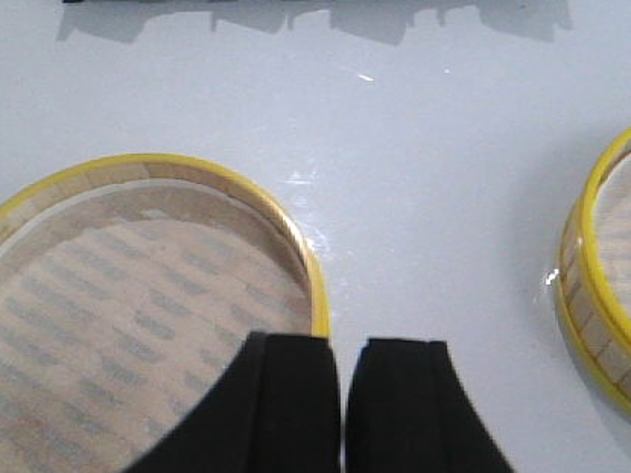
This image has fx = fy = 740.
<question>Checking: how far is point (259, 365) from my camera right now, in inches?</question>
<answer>4.0in</answer>
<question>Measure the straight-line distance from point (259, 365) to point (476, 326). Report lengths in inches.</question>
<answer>14.9in</answer>
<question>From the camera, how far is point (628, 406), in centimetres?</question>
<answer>41.5cm</answer>
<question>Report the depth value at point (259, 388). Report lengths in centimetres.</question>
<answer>9.8cm</answer>
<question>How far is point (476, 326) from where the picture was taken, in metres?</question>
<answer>0.462m</answer>
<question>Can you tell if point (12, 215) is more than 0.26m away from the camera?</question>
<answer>yes</answer>
